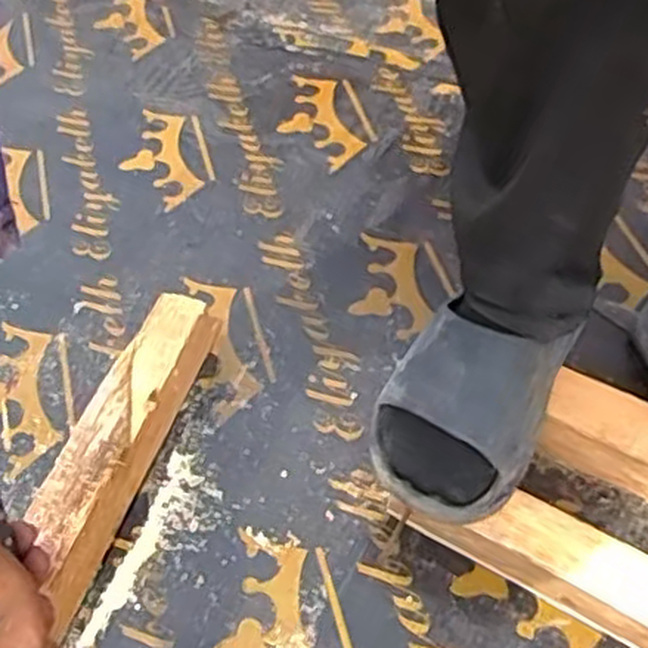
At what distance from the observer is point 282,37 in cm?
109.0

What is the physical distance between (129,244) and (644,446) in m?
0.516

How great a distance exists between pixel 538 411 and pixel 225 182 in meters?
0.447

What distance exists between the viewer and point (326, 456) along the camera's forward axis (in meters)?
0.682

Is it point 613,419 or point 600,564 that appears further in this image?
point 613,419

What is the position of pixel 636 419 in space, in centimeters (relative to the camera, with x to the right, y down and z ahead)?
(22.1, 6.9, 61.5)

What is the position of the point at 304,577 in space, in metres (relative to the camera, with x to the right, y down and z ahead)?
(-0.014, 0.189, 0.615)

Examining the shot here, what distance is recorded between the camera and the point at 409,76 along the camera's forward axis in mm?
1002

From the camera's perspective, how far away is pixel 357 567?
0.619m

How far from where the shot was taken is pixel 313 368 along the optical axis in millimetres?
742

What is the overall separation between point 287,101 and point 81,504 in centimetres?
56.2

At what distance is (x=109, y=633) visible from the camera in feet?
1.947

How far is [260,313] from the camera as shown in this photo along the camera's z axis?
2.554 ft

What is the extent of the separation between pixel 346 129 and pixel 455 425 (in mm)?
459

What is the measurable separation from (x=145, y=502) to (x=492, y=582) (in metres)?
0.274

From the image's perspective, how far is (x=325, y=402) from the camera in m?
0.717

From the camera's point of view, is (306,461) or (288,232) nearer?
(306,461)

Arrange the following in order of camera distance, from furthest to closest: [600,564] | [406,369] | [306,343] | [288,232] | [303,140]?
[303,140]
[288,232]
[306,343]
[406,369]
[600,564]

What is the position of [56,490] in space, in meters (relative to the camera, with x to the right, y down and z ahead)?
(-0.197, 0.123, 0.603)

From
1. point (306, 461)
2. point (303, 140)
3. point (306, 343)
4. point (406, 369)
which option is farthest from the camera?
point (303, 140)

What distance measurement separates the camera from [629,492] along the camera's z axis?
0.636 metres

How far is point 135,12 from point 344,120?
35.2 cm

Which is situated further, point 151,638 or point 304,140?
point 304,140
